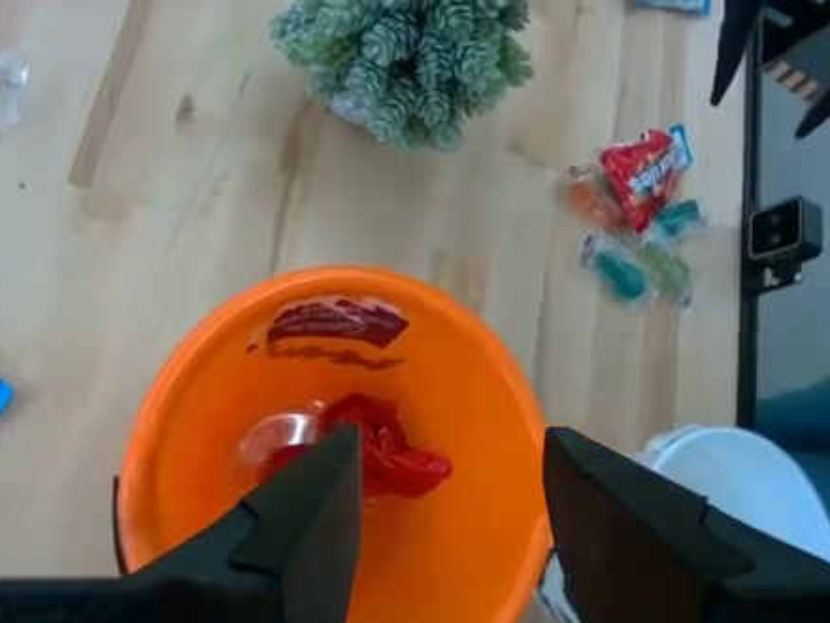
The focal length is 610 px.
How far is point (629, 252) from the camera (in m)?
0.462
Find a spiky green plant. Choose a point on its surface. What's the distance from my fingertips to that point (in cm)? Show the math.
Where the fingertips would meet: at (456, 453), depth ≈ 11.0 cm
Spiky green plant: at (404, 55), depth ≈ 30.3 cm
Forward = object depth − fingertip depth = 30.3 − 11.0 = 19.3 cm
Right of the fingertips ≈ -0.8 cm
Down from the fingertips ≈ -16.4 cm
Straight-line distance = √(forward² + right² + down²) = √(19.3² + (-0.8)² + (-16.4)²) = 25.3 cm
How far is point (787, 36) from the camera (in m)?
0.791
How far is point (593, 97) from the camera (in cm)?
48.6
